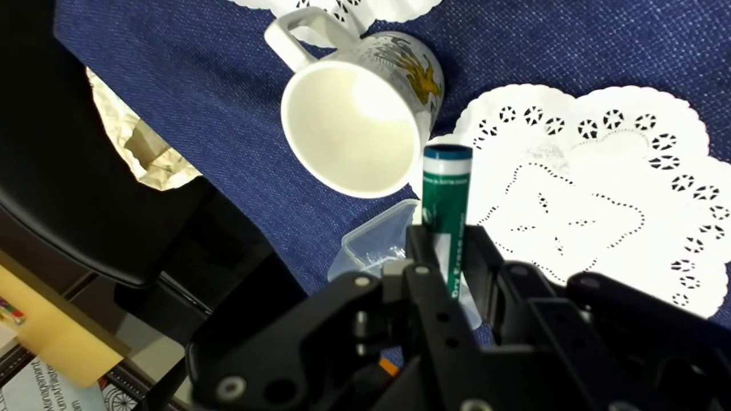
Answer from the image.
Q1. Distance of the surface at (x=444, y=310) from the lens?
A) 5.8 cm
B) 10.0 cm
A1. B)

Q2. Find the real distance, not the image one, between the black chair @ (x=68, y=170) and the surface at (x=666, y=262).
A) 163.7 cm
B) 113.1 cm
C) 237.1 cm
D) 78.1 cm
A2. D)

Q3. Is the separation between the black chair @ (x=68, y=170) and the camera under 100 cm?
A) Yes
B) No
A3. A)

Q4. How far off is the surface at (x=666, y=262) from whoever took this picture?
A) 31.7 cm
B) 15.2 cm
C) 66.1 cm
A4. A)

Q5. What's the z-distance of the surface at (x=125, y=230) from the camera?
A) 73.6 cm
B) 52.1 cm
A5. A)

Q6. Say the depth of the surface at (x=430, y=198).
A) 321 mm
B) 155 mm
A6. B)

